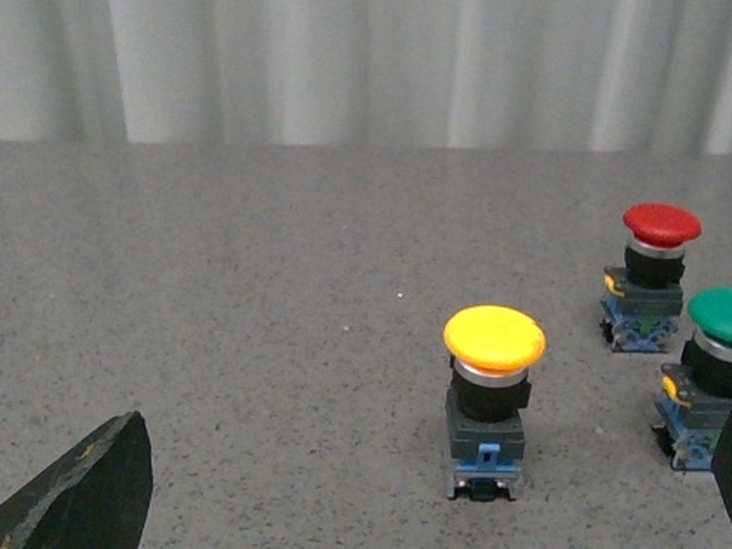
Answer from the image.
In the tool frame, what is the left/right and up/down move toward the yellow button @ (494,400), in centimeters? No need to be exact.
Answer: Right 4 centimeters, down 10 centimeters
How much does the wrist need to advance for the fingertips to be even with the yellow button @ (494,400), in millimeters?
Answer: ~128 millimeters
